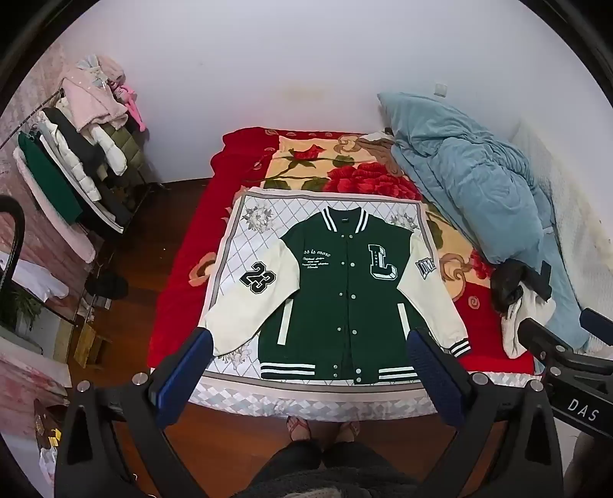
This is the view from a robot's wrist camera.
Input: So how far is the white patterned sheet near (238, 245) from the spot at (387, 133)?
Output: Taking depth into account, the white patterned sheet near (238, 245) and the spot at (387, 133) are 107.6 centimetres apart.
Input: What's the length of the vector from the green varsity jacket near (341, 291) to the spot at (438, 254)?
Output: The straight-line distance between the green varsity jacket near (341, 291) and the spot at (438, 254) is 44.8 centimetres.
Input: How far away from the viewer does the red floral blanket near (180, 299) sit?
Output: Looking through the camera, the red floral blanket near (180, 299) is about 73.4 centimetres away.
